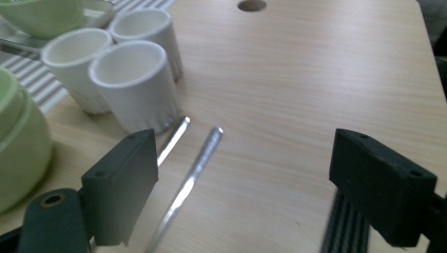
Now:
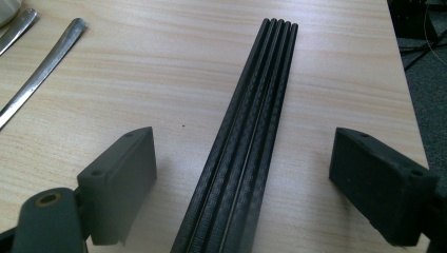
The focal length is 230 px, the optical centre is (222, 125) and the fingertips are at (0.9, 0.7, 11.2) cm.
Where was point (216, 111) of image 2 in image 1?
[320, 214]
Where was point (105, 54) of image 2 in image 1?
[237, 156]
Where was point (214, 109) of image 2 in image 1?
[317, 211]
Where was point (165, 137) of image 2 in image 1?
[286, 231]
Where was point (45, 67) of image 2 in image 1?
[199, 163]
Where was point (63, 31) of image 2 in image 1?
[207, 134]
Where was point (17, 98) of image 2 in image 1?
[184, 185]
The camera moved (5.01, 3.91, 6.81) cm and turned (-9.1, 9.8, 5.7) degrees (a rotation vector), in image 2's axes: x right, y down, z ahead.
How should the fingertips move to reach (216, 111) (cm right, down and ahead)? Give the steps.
Same point in image 1: (320, 214)
Lens distortion: small
Corrected for the turn = (320, 214) rotated by (9.1, -9.8, -5.7) degrees = (279, 163)
Shift in x = 279 - 216 = 63 px
Pixels from centre = 279 - 222 = 57 px
Depth = (focal length * move right - pixels from centre * move ahead) / shift = (230 * 5.01 - 57 * 6.81) / 63 = (1152.3 - 388.17) / 63 = 764.13 / 63 = 12.1 cm
Right of the camera = (x - centre x) * depth / focal length = (216 - 222) * 12.1 / 230 = -0.3 cm
Down from the camera = (y - centre y) * depth / focal length = (111 - 125) * 12.1 / 230 = -0.7 cm
Offset = (right, down, depth) - fingertips = (-0.3, -0.7, 12.1) - (0.9, 0.7, 11.2) = (-1.2, -1.4, 0.9) cm
Between the fingers? maybe
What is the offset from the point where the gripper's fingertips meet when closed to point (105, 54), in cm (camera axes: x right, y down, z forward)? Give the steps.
Same point in image 1: (237, 156)
Lens distortion: small
Corrected for the turn = (237, 156) rotated by (9.1, -9.8, -5.7) degrees = (199, 120)
Shift in x = 199 - 105 = 94 px
Pixels from centre = 199 - 222 = -23 px
Depth = (focal length * move right - pixels from centre * move ahead) / shift = (230 * 5.01 - (-23) * 6.81) / 94 = (1152.3 - (-156.63)) / 94 = 1308.93 / 94 = 13.9 cm
Right of the camera = (x - centre x) * depth / focal length = (105 - 222) * 13.9 / 230 = -7.1 cm
Down from the camera = (y - centre y) * depth / focal length = (54 - 125) * 13.9 / 230 = -4.3 cm
Offset = (right, down, depth) - fingertips = (-7.1, -4.3, 13.9) - (0.9, 0.7, 11.2) = (-8.0, -5.0, 2.7) cm
Between the fingers? no
